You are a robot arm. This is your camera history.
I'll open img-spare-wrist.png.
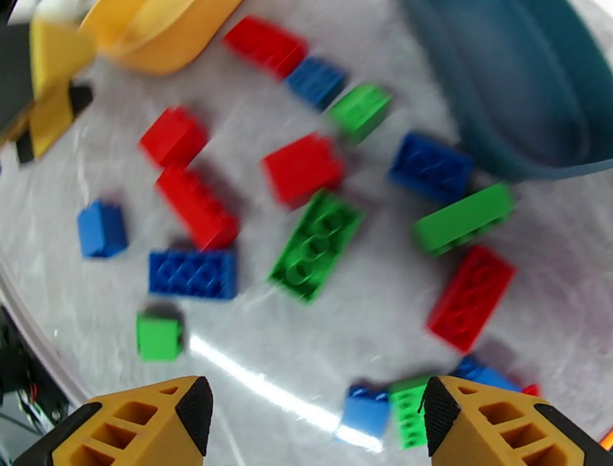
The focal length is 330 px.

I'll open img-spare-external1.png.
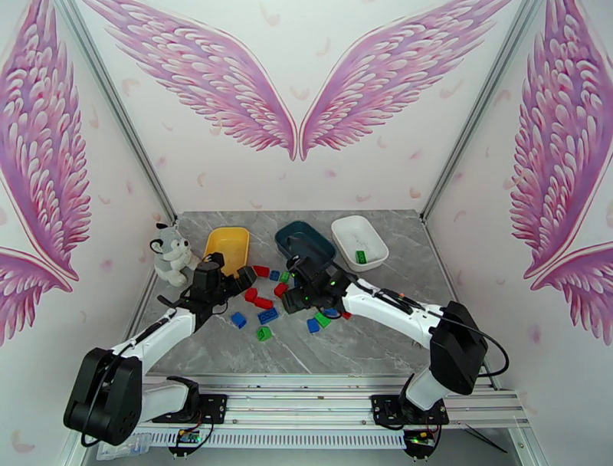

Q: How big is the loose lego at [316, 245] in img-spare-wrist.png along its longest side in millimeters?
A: 64 mm.
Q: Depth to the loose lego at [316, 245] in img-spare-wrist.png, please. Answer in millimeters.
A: 198 mm.
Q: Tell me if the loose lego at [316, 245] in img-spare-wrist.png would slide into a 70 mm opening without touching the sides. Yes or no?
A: Yes.
